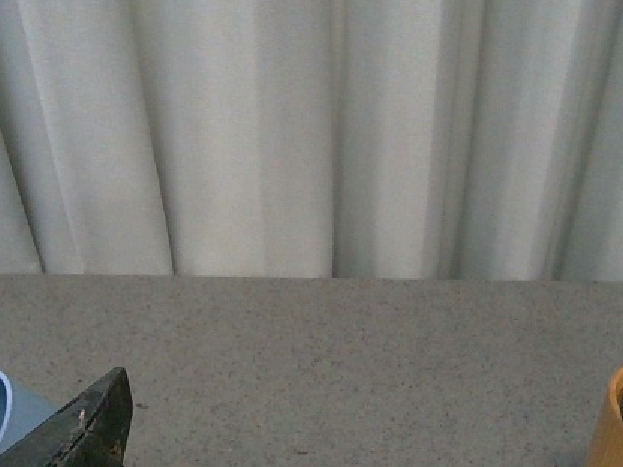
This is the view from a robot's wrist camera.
<question>Determine the distance from point (364, 407) to point (41, 428).
[A] 8.4 inches [B] 16.2 inches</question>
<answer>[B]</answer>
<question>How far away from the viewer does point (163, 250) sit?
[A] 40.4 inches [B] 15.2 inches [C] 65.8 inches [D] 24.8 inches</question>
<answer>[D]</answer>
<question>Guess how far point (364, 407) is from the lens.
[A] 32.1 inches [B] 18.5 inches</question>
<answer>[B]</answer>
